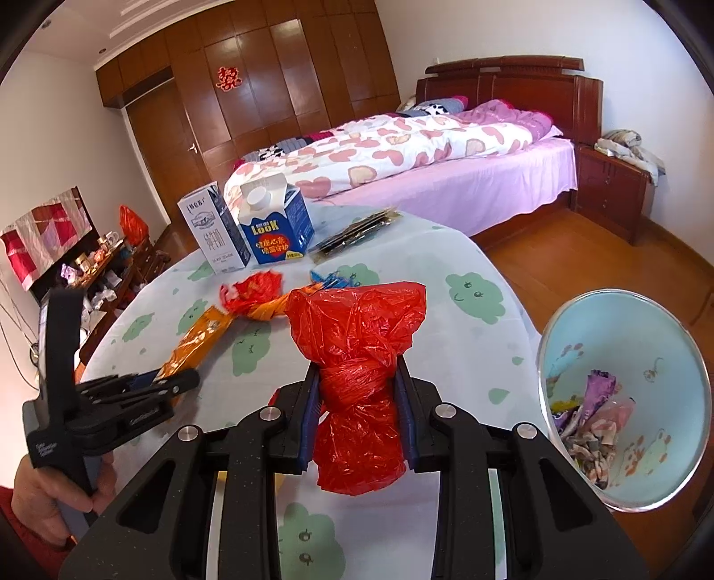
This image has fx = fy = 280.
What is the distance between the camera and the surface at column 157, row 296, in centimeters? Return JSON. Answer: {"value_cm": 38.2}
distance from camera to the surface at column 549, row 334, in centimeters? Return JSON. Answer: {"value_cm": 18.5}
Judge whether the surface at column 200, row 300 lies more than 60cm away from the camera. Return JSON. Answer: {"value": false}
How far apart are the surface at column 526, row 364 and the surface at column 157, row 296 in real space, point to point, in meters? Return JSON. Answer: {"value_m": 0.505}
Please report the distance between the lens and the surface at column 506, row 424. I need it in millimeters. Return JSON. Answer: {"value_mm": 133}
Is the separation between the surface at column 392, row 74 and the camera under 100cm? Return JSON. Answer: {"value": false}
